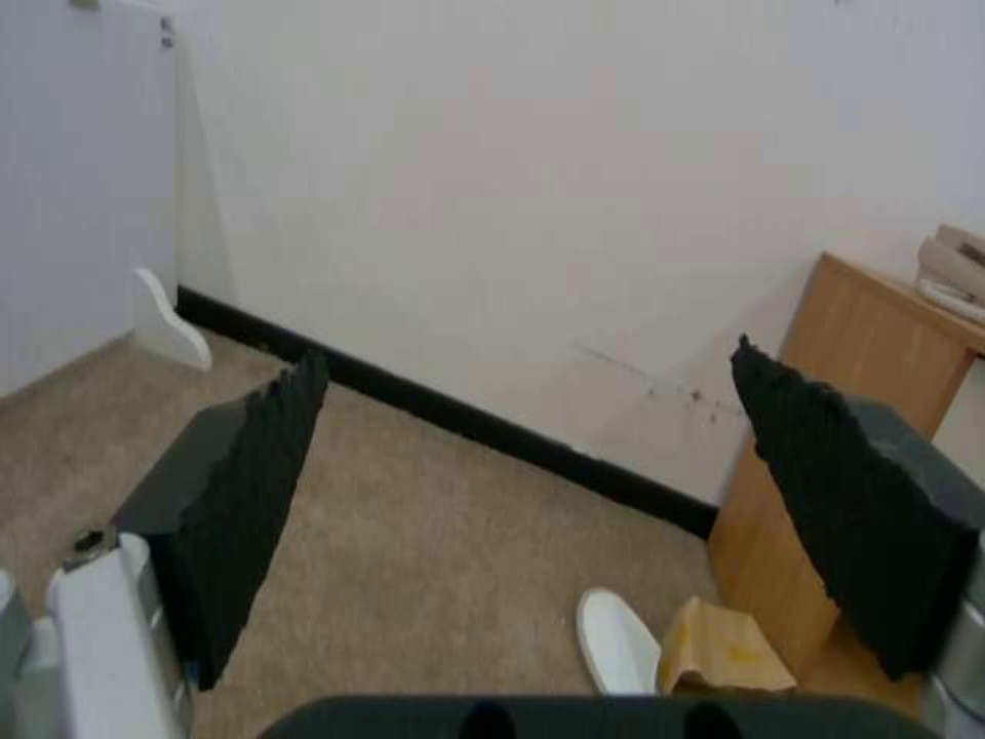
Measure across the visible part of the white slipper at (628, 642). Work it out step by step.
True size ≈ 10.4 cm
Edge pixels: (579, 642), (657, 642)
Size in pixels = 657 − 579 = 78 px
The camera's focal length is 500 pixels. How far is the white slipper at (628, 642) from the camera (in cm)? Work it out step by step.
Distance = focal length × true size ÷ size in pixels = 500 × 10.4 ÷ 78 = 66.7 cm
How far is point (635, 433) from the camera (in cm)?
91.9
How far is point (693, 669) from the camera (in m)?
0.59
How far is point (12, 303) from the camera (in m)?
0.65
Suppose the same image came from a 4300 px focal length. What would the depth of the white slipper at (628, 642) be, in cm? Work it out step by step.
Distance = focal length × true size ÷ size in pixels = 4300 × 10.4 ÷ 78 = 573.3 cm
